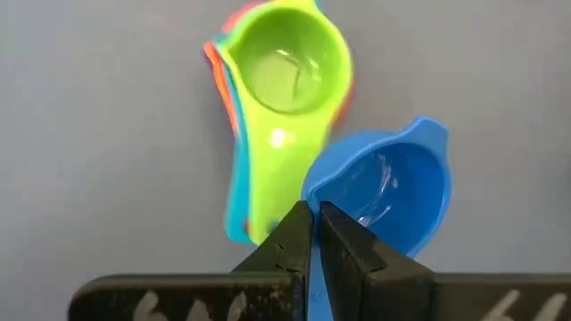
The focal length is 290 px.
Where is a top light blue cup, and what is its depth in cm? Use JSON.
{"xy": [379, 172], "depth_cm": 13.3}
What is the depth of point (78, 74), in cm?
18.7
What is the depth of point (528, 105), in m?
0.275
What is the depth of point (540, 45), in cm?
28.2
